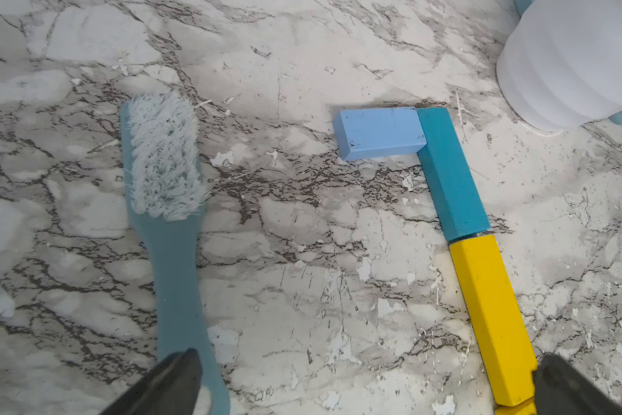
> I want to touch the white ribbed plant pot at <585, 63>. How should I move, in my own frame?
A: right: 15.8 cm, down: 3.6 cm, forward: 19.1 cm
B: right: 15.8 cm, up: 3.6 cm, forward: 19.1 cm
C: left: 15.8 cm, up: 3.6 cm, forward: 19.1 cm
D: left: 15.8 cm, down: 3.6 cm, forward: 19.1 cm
B
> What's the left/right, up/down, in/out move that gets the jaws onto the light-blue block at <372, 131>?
Right: 0.8 cm, up: 0.2 cm, forward: 15.5 cm.
